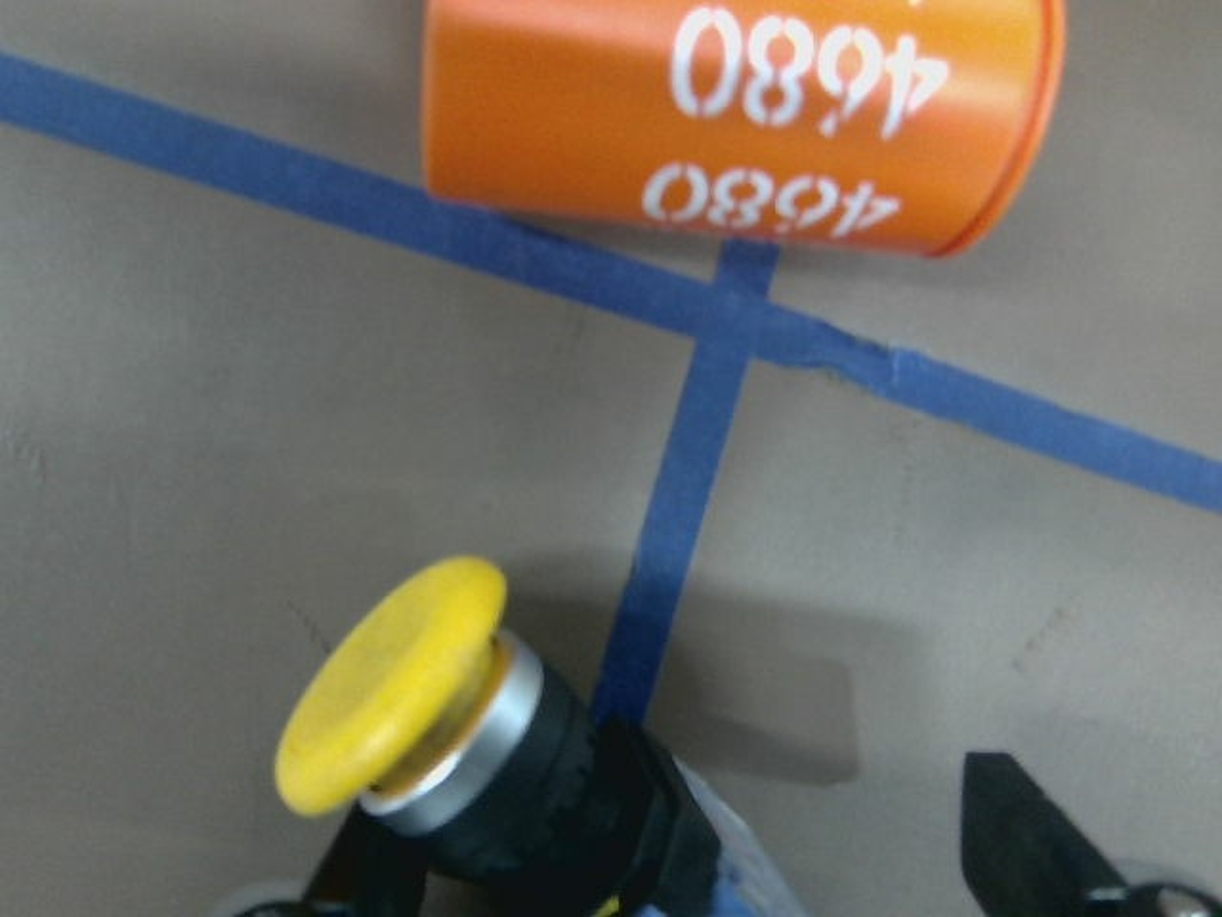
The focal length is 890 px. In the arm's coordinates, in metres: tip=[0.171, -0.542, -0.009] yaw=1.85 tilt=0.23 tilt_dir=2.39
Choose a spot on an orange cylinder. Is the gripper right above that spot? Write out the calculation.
Orange cylinder: at (881, 125)
Spot straight below the gripper: (684, 779)
Offset right in the image: about 0.015 m
Offset up in the image: about 0.101 m
Image right, in the arm's axes = (cos(yaw), sin(yaw)) = (cos(1.85), sin(1.85)) = (-0.276, 0.961)
Image up, in the arm's axes = (-sin(yaw), cos(yaw)) = (-0.961, -0.276)
Move = offset right * image right + offset up * image up = 0.015 * (-0.276, 0.961) + 0.101 * (-0.961, -0.276) = (-0.101, -0.013) m
New position = tip + move = (0.171, -0.542) + (-0.101, -0.013) = (0.070, -0.555) m
Length of the move = sqrt((-0.101)^2 + (-0.013)^2) = 0.102 m
Lined up (within 0.02 m)? 0.102 >= 0.02, so no
